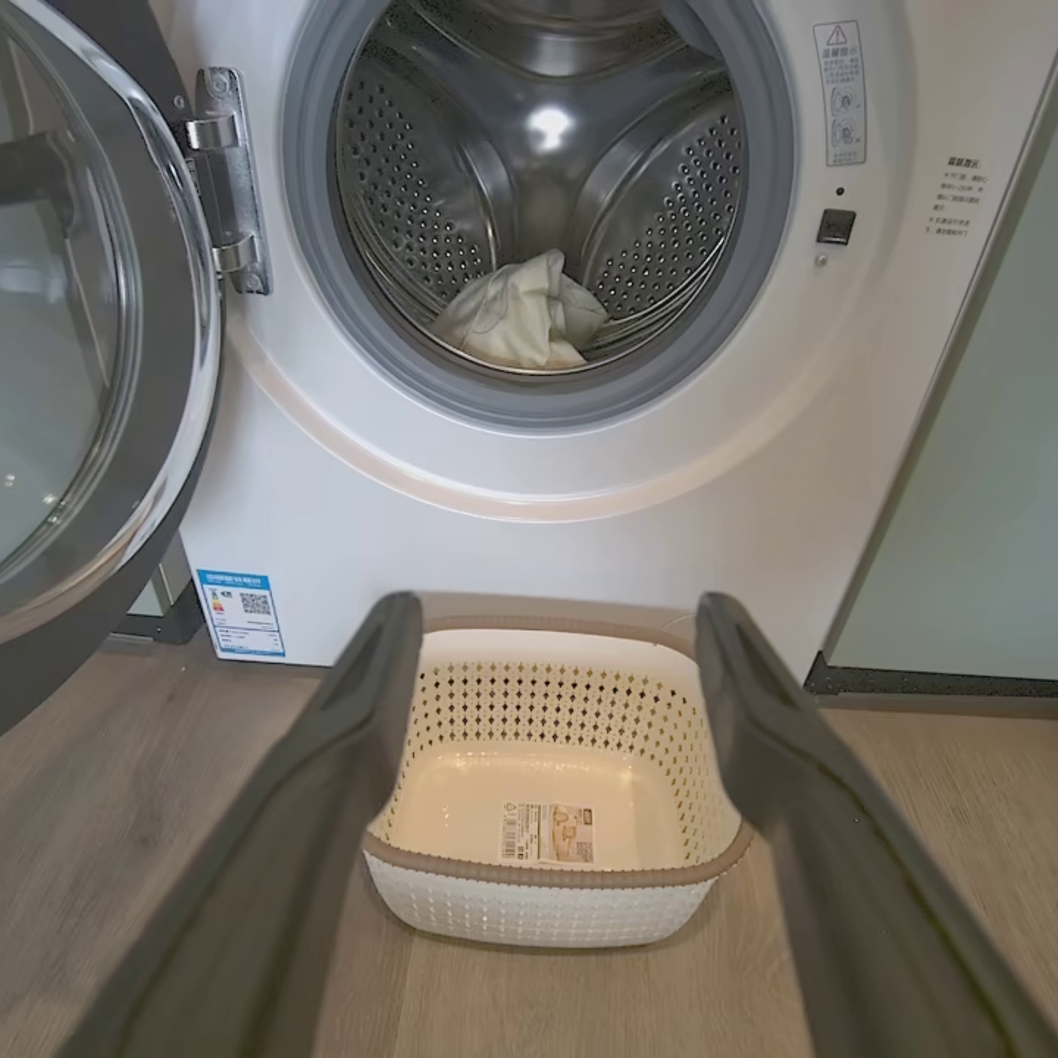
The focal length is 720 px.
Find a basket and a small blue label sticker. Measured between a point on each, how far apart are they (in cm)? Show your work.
Basket: pixel (557, 835), depth ≈ 63.0 cm
Small blue label sticker: pixel (237, 592), depth ≈ 68.1 cm
Gap across the image ≈ 36.8 cm
Depth gap = 68.1 - 63.0 = 5.1 cm
Total distance = √(gap across the image² + depth gap²) = √(36.8² + 5.1²) = 37.2 cm
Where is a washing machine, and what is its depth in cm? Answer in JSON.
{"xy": [753, 152], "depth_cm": 45.2}
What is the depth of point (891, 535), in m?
0.612
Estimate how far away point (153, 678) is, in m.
0.756
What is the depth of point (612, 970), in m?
0.549
